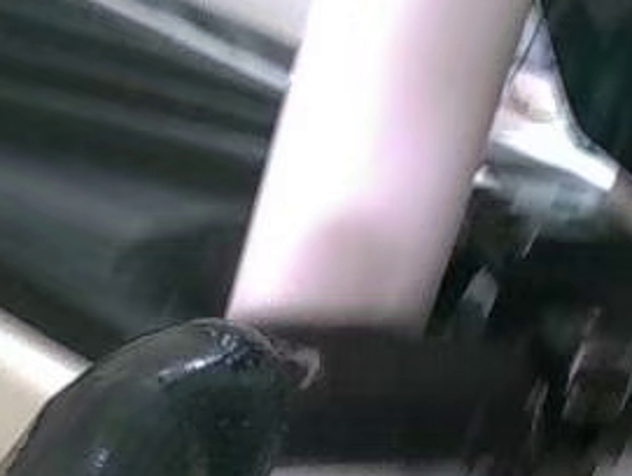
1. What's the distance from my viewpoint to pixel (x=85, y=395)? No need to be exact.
7 centimetres
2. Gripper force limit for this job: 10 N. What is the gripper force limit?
The gripper force limit is 10 N.
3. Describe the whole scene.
A pale, slightly pinkish-white bar leans at a slant through the middle of a blurry close-up. A dark, shiny rounded shape is at the lower left, and a dark band runs across the bottom end of the bar. The background is a mix of dark and light blurred areas.
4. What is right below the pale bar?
A dark band.
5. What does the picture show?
It is a blurry close-up of a pale slanted bar among dark, shiny shapes.
